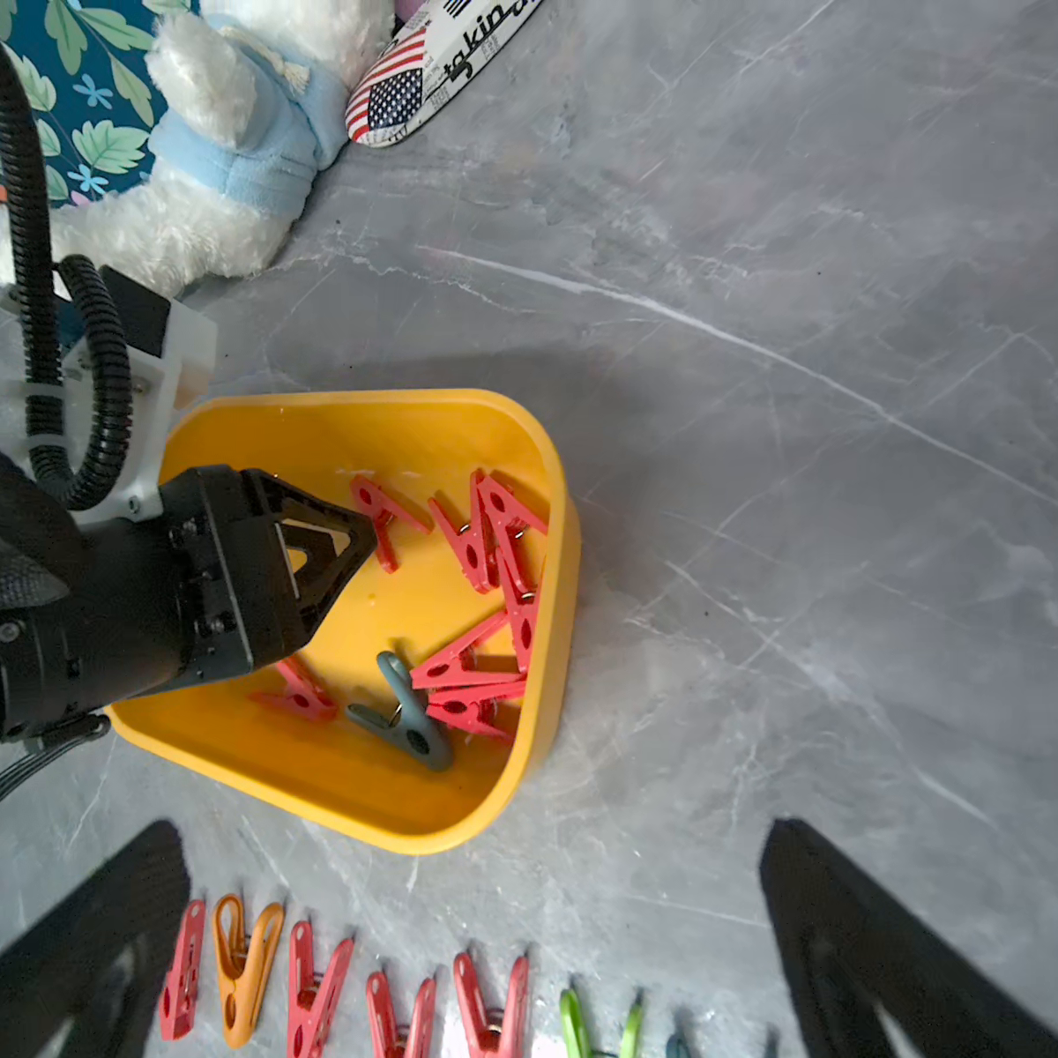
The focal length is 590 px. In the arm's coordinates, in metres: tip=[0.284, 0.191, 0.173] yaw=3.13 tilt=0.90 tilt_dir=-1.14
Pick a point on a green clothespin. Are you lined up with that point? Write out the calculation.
Green clothespin: pixel (637, 1023)
Spot straight below the gripper: (660, 782)
Gap right in the image ≈ -0.015 m
Gap up in the image ≈ -0.076 m
Image right, in the arm's axes = (cos(yaw), sin(yaw)) = (cos(3.13), sin(3.13)) = (-1.000, 0.012)
Image up, in the arm's axes = (-sin(yaw), cos(yaw)) = (-0.012, -1.000)
Move = gap right × image right + gap up × image up = -0.015 × (-1.000, 0.012) + (-0.076) × (-0.012, -1.000) = (0.016, 0.076) m
New position = tip + move = (0.284, 0.191) + (0.016, 0.076) = (0.300, 0.267) m
Length of the move = √(0.016² + 0.076²) = 0.078 m
Lined up (within 0.02 m)? 0.078 ≥ 0.02, so no
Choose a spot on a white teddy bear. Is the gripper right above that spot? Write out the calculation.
White teddy bear: pixel (260, 68)
Spot straight below the gripper: (660, 782)
Gap right in the image ≈ -0.164 m
Gap up in the image ≈ 0.340 m
Image right, in the arm's axes = (cos(yaw), sin(yaw)) = (cos(3.13), sin(3.13)) = (-1.000, 0.012)
Image up, in the arm's axes = (-sin(yaw), cos(yaw)) = (-0.012, -1.000)
Move = gap right × image right + gap up × image up = -0.164 × (-1.000, 0.012) + 0.340 × (-0.012, -1.000) = (0.160, -0.342) m
New position = tip + move = (0.284, 0.191) + (0.160, -0.342) = (0.444, -0.151) m
Length of the move = √(0.160² + (-0.342)²) = 0.378 m
Lined up (within 0.02 m)? 0.378 ≥ 0.02, so no
